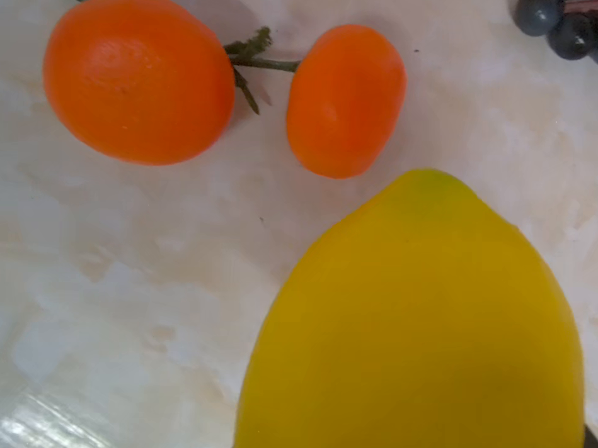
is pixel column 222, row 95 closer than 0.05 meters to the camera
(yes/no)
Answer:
No
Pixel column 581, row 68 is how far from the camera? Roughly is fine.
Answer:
16 centimeters
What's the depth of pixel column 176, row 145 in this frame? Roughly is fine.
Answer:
12 centimeters
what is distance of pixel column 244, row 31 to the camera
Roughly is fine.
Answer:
15 centimeters
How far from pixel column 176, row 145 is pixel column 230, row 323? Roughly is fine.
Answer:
6 centimeters
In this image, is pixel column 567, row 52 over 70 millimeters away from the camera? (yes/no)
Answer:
Yes
